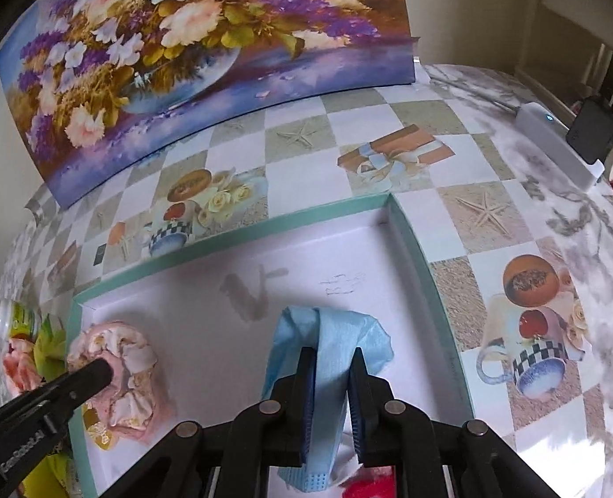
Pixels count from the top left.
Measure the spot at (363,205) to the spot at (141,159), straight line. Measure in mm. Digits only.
327
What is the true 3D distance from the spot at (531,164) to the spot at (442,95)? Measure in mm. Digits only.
130
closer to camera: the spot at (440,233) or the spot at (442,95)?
spot at (440,233)
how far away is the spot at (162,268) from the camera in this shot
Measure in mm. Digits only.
187
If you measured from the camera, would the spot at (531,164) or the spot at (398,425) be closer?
spot at (398,425)
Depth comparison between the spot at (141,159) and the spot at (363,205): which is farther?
spot at (141,159)
